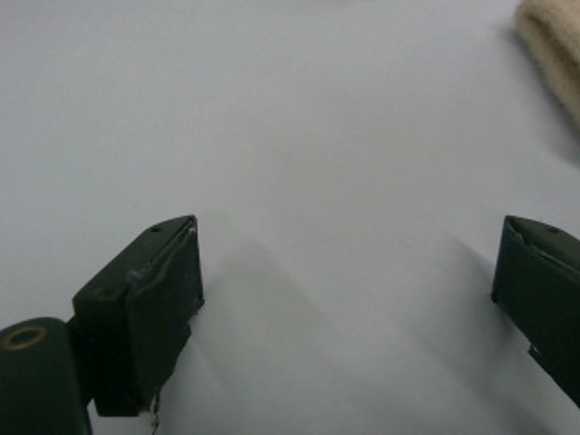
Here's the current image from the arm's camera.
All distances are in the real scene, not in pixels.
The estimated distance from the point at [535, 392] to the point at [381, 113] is 93 millimeters.
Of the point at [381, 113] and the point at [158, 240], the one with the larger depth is the point at [381, 113].
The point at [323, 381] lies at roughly 94 millimeters from the camera.
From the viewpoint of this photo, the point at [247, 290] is 106 millimeters away.
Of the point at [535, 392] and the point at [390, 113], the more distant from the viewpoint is the point at [390, 113].
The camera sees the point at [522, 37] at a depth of 141 millimeters.
